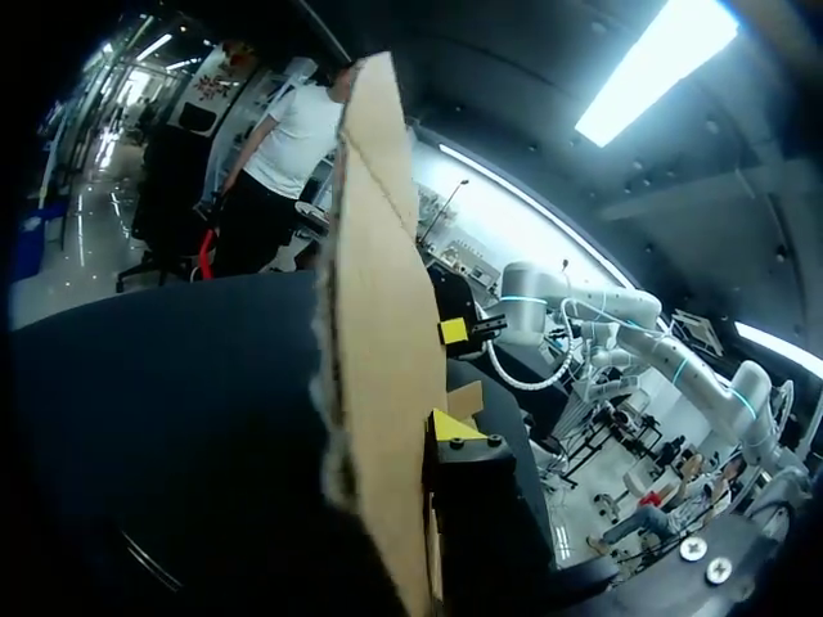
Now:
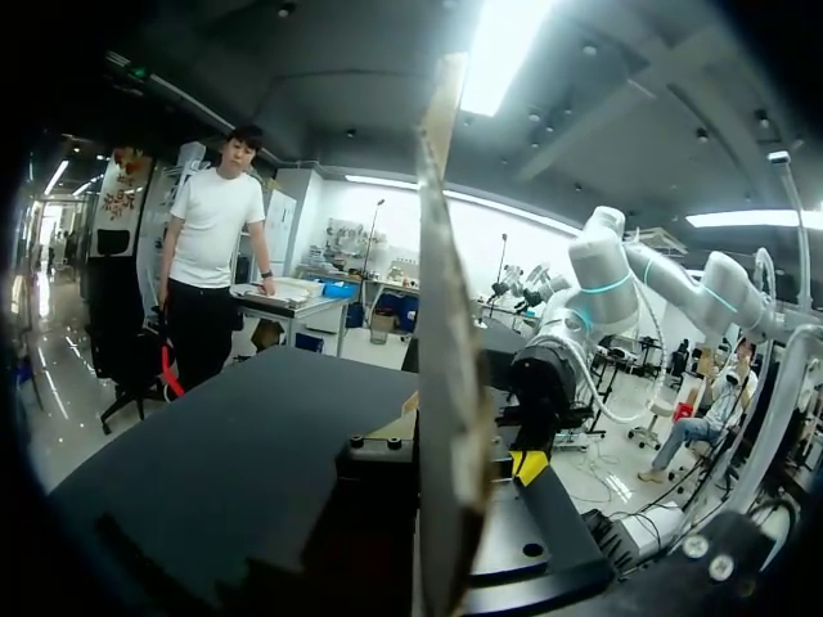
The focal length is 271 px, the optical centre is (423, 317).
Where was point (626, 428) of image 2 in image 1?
[596, 490]
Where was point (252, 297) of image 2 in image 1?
[315, 218]
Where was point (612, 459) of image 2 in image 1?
[571, 513]
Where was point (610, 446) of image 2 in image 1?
[574, 500]
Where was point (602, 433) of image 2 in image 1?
[573, 484]
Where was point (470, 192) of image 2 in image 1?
[549, 207]
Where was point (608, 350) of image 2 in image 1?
[615, 410]
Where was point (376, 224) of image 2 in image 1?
[451, 200]
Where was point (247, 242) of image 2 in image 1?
[325, 169]
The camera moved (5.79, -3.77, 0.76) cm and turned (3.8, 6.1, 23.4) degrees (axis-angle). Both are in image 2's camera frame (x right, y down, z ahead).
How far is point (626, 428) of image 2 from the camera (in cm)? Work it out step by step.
Match in image 1: (596, 490)
Lens distortion: too large to triangulate
Depth ~ 199.6 cm
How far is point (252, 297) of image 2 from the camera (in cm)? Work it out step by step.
Match in image 1: (315, 218)
Lens distortion: too large to triangulate
Depth ~ 126.2 cm
